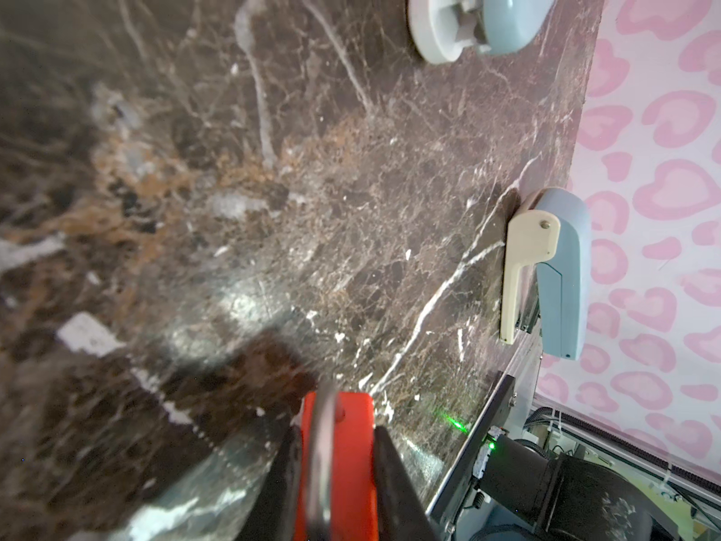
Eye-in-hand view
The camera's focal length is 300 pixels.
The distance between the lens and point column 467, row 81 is 154 mm.
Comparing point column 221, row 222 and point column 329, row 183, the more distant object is point column 329, row 183.
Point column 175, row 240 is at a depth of 67 mm.
